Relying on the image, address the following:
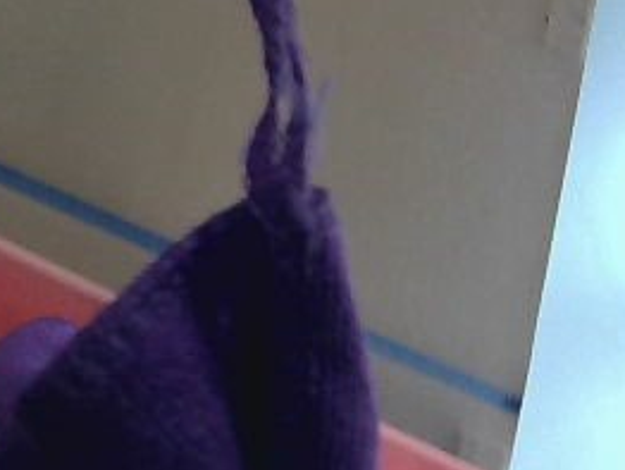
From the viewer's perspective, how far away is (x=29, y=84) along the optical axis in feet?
1.682

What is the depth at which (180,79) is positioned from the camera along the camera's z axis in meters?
0.553

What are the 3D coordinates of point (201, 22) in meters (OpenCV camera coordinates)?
(-0.057, -0.110, 0.566)

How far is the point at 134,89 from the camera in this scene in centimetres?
53.9

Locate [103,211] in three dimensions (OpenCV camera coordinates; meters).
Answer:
(-0.099, -0.011, 0.518)

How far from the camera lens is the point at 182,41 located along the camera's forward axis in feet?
1.832

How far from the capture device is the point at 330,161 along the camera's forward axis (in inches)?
23.06

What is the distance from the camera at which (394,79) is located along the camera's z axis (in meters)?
0.617

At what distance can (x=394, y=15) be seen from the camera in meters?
0.628

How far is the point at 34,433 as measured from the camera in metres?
0.128

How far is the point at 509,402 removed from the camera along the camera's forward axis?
1.990 ft

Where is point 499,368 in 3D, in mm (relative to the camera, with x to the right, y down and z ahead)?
(97, 69, 608)
